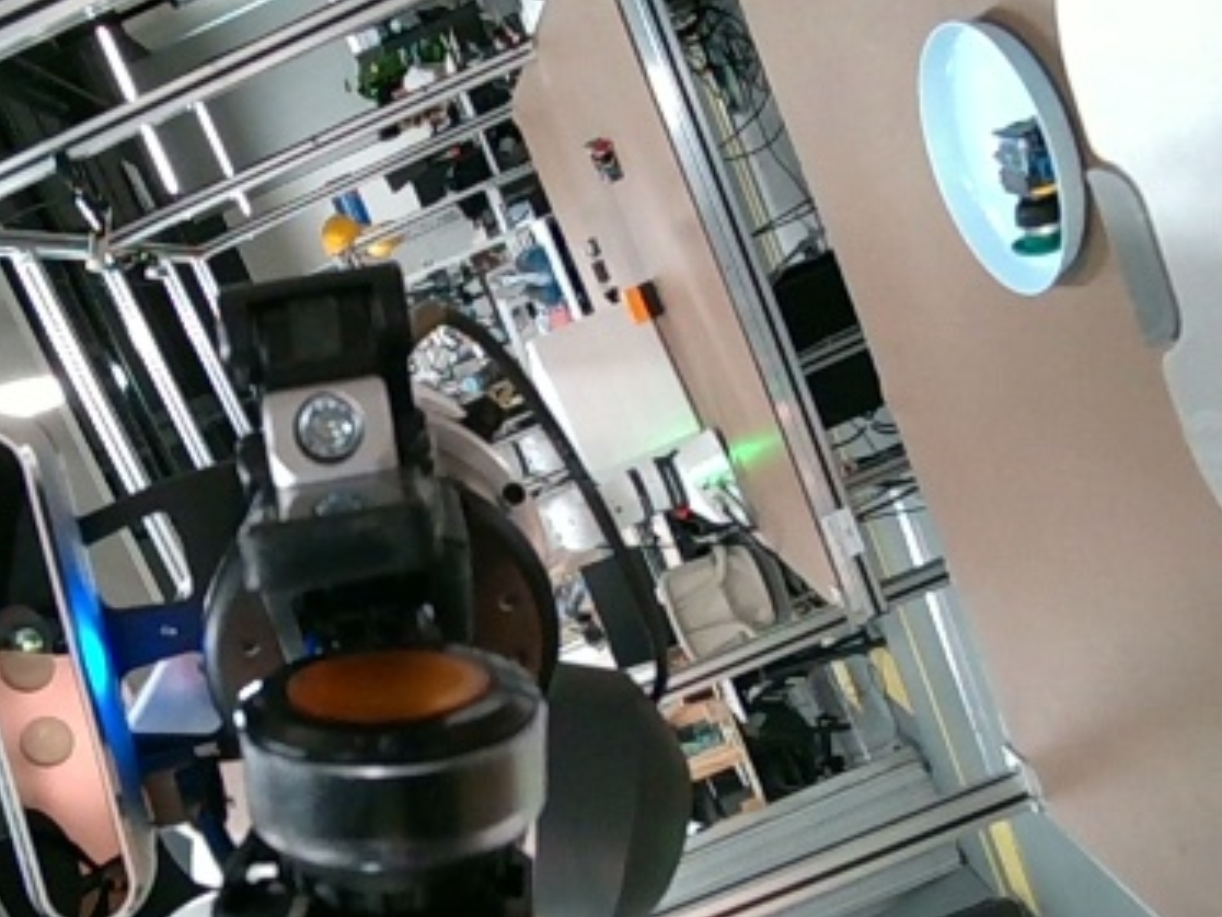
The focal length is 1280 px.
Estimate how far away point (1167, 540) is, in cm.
83.9
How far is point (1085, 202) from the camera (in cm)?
74.1
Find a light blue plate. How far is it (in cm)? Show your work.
Position in the image: (980, 80)
Endpoints: (966, 24), (1042, 289)
Size in the image = sqrt((1042 - 966)^2 + (289 - 24)^2) = 276 px
True size ≈ 17.3 cm
Distance from the camera = focal length * true size / size in the image = 1280 * 17.3 / 276 = 80.2 cm
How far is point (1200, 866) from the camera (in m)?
1.020
